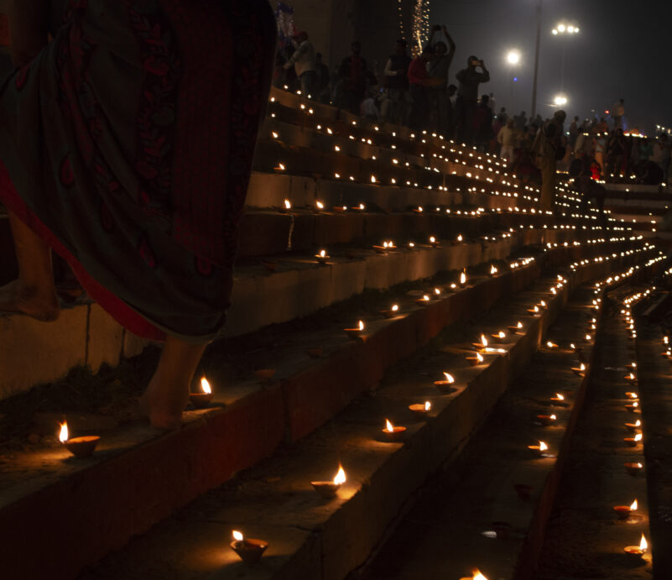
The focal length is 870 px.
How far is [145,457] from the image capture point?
223 centimetres

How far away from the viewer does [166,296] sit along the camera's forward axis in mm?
2314

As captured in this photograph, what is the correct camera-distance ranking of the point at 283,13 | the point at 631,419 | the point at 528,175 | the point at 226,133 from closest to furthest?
1. the point at 226,133
2. the point at 631,419
3. the point at 528,175
4. the point at 283,13

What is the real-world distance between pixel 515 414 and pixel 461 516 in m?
1.69

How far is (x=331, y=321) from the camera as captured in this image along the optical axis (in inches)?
175

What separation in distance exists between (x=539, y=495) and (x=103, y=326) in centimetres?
179

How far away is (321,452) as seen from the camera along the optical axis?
3.04 metres

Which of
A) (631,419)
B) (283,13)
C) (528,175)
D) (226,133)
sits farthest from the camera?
(283,13)

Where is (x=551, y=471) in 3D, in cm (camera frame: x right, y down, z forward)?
(95, 80, 377)

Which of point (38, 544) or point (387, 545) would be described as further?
point (387, 545)

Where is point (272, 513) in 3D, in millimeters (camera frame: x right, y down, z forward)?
(-178, 624, 2422)

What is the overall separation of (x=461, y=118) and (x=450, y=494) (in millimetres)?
14907

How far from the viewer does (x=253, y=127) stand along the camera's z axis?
7.91ft

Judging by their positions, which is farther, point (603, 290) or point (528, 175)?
point (528, 175)

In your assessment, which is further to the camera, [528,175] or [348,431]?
[528,175]

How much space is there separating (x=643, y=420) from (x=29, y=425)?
5.47 m

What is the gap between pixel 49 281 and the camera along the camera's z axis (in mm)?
2462

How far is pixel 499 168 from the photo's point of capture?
57.7 feet

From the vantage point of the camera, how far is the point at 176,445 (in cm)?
237

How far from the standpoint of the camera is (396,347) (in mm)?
4558

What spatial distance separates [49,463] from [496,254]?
7.35 m

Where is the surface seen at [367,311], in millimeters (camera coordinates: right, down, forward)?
(179, 122, 4863)

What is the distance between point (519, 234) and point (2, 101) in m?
8.81
